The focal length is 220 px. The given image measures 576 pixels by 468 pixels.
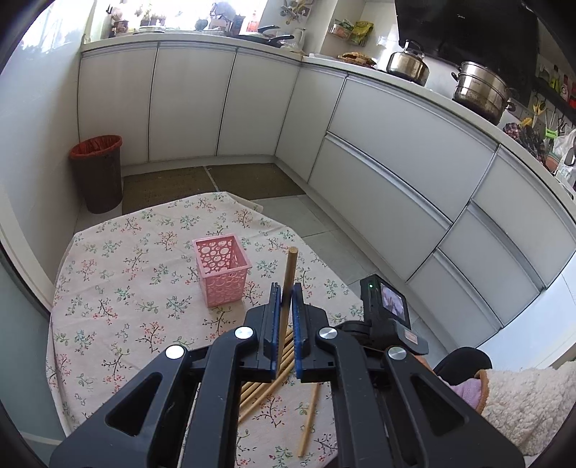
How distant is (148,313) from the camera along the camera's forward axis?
0.314m

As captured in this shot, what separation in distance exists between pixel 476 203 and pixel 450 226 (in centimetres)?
13.3

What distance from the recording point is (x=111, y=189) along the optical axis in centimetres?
74.3

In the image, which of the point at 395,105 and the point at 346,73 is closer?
the point at 395,105

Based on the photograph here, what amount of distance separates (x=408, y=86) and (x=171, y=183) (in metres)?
1.182

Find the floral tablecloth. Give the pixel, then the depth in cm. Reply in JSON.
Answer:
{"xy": [119, 324], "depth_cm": 27.6}

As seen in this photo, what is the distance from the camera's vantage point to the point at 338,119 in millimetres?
938

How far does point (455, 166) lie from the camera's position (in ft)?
1.848

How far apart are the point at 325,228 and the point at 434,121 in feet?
2.371

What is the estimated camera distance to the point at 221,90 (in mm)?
941

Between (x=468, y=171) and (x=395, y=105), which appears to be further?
(x=395, y=105)

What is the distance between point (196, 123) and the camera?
1005 millimetres

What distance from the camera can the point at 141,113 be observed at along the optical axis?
786mm

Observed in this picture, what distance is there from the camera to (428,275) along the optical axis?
0.727 meters

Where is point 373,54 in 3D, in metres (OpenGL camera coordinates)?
(0.623, 1.325, -1.120)

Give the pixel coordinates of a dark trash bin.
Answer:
[95, 173]

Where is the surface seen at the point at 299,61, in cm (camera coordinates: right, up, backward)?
(6.6, 101.8, -99.7)

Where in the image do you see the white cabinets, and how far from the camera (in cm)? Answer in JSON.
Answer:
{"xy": [389, 166], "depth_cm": 78.9}

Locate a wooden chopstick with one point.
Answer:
(290, 268)

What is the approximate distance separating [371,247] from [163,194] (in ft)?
3.344

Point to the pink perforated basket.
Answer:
(222, 270)
